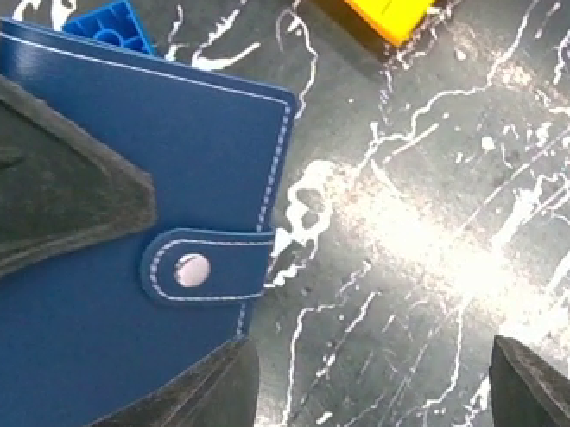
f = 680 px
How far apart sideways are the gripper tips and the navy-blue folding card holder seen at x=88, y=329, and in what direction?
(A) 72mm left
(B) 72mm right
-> A
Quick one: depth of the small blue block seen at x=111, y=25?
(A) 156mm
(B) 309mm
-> B
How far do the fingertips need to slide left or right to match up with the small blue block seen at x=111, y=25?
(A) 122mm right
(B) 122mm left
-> B
